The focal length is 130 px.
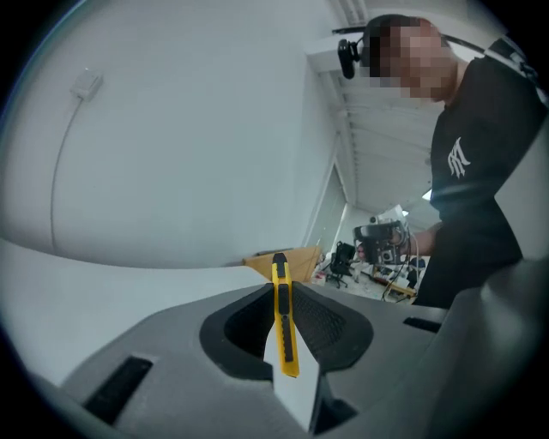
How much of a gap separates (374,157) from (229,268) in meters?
2.856

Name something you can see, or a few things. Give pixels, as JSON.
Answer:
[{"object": "slim yellow utility knife", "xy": [284, 330]}]

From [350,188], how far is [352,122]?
235.3cm

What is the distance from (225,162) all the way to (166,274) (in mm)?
519

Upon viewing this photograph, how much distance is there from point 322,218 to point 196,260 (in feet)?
8.719

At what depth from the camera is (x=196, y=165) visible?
18.08 inches

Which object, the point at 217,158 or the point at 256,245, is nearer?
the point at 217,158

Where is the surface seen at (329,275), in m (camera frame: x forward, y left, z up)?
(3.510, -1.571, -1.679)

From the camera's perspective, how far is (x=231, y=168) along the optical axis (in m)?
0.591

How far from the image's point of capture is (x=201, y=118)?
39.9cm

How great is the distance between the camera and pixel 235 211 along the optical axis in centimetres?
69.3

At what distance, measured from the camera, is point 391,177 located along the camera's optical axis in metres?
2.247

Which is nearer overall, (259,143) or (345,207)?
(259,143)

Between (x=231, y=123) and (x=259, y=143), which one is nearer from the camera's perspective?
(x=231, y=123)

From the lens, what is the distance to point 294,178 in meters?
1.063

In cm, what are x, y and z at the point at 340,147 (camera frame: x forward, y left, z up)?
(185.1, -105.7, 118.0)

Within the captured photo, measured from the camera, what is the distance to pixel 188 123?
0.370 metres

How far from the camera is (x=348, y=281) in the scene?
3625mm
